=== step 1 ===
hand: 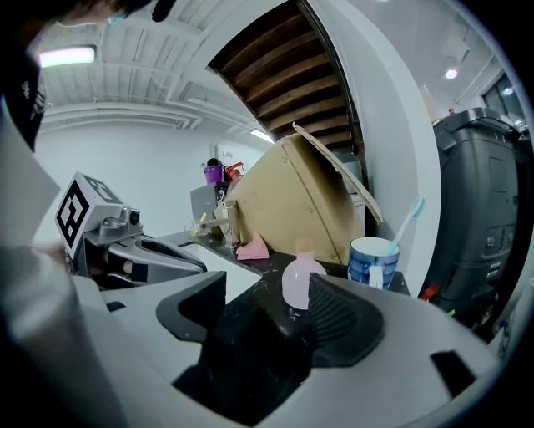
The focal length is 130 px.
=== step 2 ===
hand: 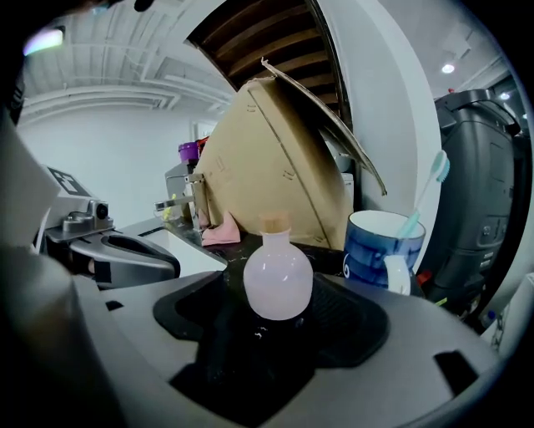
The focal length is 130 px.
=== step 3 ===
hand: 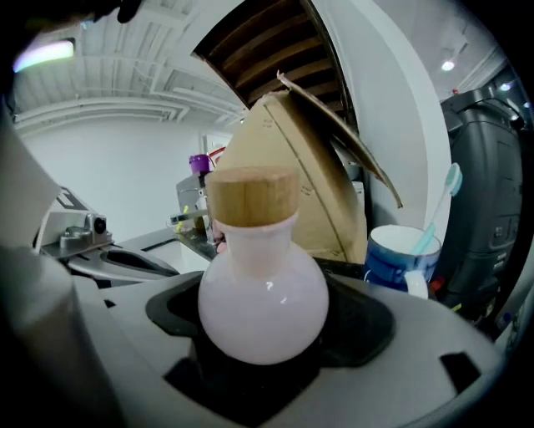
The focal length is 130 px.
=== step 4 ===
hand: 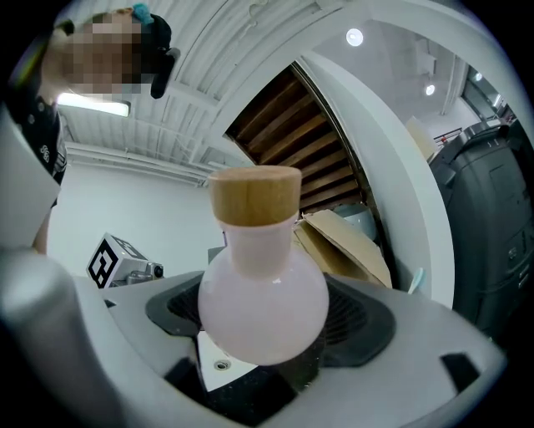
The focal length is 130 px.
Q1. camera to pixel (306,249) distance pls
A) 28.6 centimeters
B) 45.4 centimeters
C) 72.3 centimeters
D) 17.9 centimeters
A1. A

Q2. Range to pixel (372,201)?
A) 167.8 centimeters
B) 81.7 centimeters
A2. A

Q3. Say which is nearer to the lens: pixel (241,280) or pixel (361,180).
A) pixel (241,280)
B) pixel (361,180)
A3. A

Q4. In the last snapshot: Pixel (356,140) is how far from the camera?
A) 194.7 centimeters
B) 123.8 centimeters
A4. B

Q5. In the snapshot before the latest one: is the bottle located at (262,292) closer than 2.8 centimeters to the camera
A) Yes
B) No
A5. B

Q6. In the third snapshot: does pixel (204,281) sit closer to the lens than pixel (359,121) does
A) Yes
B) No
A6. A

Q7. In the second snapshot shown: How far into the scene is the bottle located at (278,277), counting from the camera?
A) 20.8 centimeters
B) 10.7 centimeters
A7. B

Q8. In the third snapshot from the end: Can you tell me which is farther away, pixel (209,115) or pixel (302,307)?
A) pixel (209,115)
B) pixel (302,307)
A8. A

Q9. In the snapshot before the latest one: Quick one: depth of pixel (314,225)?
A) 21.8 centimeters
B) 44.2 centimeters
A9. A

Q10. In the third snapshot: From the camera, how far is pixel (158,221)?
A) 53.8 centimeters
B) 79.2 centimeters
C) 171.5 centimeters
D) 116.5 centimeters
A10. C

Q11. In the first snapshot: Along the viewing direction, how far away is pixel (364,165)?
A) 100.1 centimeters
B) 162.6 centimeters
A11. B

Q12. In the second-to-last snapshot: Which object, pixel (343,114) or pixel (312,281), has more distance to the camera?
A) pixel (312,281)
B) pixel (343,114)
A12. B

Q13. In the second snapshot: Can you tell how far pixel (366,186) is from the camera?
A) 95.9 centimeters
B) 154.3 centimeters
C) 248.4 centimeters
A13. A

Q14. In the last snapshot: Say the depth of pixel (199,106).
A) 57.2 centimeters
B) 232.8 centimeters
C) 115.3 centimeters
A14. C

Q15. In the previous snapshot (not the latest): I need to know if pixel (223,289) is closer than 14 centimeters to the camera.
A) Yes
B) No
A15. A

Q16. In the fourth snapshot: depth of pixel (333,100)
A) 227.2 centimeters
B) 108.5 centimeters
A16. B

